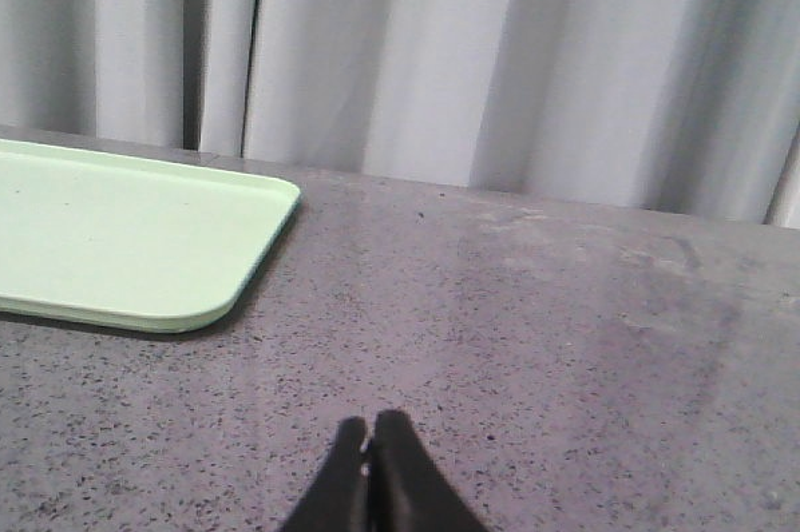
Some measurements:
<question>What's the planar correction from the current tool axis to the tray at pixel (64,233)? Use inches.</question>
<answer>left 7.7, down 1.8</answer>
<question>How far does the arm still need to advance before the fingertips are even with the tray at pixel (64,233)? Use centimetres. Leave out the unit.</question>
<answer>30.3</answer>
